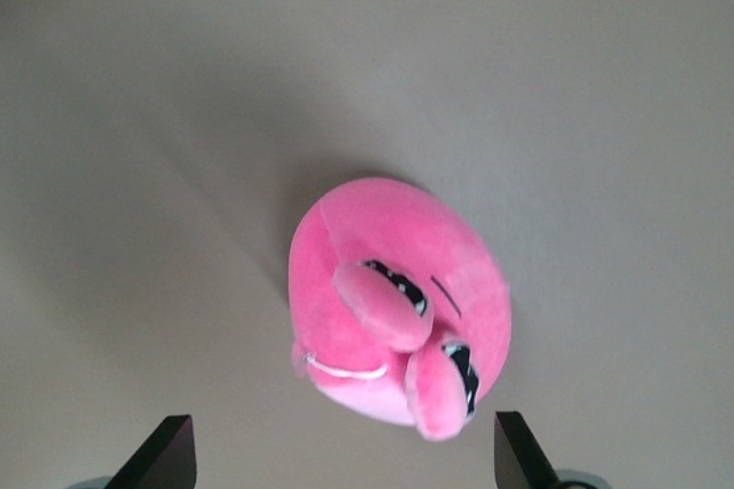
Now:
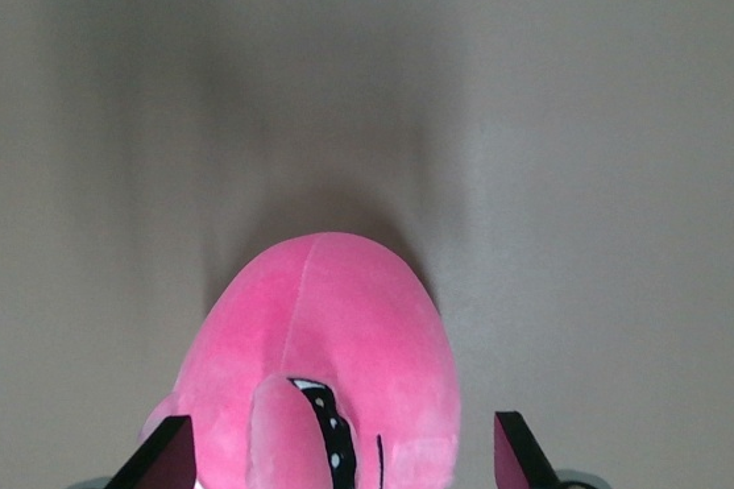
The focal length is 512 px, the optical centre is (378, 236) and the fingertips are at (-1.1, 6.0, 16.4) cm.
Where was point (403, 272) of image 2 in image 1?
[388, 182]
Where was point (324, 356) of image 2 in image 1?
[365, 249]
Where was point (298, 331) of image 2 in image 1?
[341, 248]
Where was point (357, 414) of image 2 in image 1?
[407, 269]
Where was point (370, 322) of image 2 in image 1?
[380, 215]
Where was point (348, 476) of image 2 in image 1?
[416, 294]
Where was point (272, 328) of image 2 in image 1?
[326, 258]
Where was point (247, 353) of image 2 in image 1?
[321, 281]
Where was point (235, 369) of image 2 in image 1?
[320, 295]
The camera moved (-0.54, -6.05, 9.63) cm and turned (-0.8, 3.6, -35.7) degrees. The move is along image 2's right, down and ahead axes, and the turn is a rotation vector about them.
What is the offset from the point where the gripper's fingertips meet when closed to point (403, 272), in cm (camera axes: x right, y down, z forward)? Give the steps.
Match in image 1: (388, 182)
Lens distortion: small
With the camera's turn undone = (388, 182) rotated by (0.8, -3.6, 35.7) degrees = (390, 182)
Parallax in y = 182 - 272 = -90 px
Pixels from centre = 182 - 236 = -54 px
Depth = (focal length × move down - pixels from centre × move ahead) / parallax = (512 × (-6.05) - (-54) × 9.63) / (-90) = (-3097.6 - (-520.02)) / (-90) = -2577.58 / (-90) = 28.6 cm
Right of the camera = (x - centre x) × depth / focal length = (403 - 378) × 28.6 / 512 = 1.4 cm
Down from the camera = (y - centre y) × depth / focal length = (272 - 236) × 28.6 / 512 = 2.0 cm
Offset = (right, down, depth) - fingertips = (1.4, 2.0, 28.6) - (-1.1, 6.0, 16.4) = (2.5, -4.0, 12.2) cm
If I closed now, would that point be between the fingertips? no
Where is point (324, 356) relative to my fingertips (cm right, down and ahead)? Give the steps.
Match in image 1: (365, 249)
Lens distortion: small
With the camera's turn undone = (365, 249) rotated by (0.8, -3.6, 35.7) degrees = (332, 223)
Parallax in y = 223 - 356 = -133 px
Pixels from centre = 223 - 236 = -13 px
Depth = (focal length × move down - pixels from centre × move ahead) / parallax = (512 × (-6.05) - (-13) × 9.63) / (-133) = (-3097.6 - (-125.19)) / (-133) = -2972.41 / (-133) = 22.3 cm
Right of the camera = (x - centre x) × depth / focal length = (324 - 378) × 22.3 / 512 = -2.4 cm
Down from the camera = (y - centre y) × depth / focal length = (356 - 236) × 22.3 / 512 = 5.2 cm
Offset = (right, down, depth) - fingertips = (-2.4, 5.2, 22.3) - (-1.1, 6.0, 16.4) = (-1.3, -0.8, 5.9) cm
If I closed now, would that point be between the fingertips? no
